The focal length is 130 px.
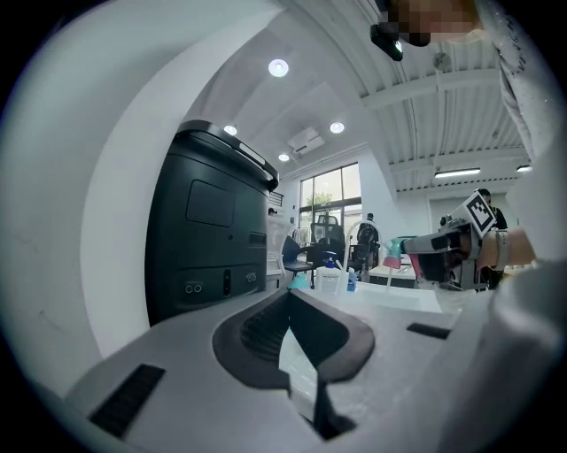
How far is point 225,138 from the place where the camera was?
1.115 feet

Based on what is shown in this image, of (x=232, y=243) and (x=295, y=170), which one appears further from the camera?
(x=295, y=170)

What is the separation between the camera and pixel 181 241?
30.3 cm

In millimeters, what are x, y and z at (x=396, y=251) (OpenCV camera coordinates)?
(191, 47, 187)

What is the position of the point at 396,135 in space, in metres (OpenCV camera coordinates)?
(1.928, -1.542, 1.640)

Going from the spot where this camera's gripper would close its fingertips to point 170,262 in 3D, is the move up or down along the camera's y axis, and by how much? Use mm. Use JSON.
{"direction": "down", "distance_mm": 45}

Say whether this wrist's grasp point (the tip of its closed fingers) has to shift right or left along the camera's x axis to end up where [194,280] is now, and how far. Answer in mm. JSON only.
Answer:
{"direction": "left", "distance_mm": 263}

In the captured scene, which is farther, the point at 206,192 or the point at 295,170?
the point at 295,170

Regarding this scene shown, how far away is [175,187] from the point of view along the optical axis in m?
0.29

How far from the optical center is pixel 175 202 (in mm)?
295

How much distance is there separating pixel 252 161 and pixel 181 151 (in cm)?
24.5

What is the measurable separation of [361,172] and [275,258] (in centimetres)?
494.1

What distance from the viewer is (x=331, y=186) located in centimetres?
557.0

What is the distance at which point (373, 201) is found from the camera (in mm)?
4098

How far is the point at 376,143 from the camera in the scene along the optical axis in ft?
5.85

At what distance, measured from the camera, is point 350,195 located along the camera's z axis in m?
4.92

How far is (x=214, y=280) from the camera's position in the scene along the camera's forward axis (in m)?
0.37

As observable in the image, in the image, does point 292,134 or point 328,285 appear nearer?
point 328,285

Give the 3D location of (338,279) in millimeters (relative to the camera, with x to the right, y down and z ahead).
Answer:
(190, 192, 431)

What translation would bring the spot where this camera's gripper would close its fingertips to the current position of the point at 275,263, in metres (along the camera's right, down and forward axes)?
(-0.090, 0.304, 1.090)

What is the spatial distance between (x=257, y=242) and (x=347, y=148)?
5460 millimetres

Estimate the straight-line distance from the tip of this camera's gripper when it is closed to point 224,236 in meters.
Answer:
0.36

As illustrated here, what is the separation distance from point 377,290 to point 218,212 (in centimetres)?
78.4

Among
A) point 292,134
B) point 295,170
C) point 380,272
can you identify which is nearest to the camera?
point 380,272

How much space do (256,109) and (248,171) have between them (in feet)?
15.42

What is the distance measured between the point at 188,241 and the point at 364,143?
594.6 cm

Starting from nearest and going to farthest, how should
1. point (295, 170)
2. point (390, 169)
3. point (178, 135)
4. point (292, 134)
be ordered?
point (178, 135) → point (390, 169) → point (292, 134) → point (295, 170)
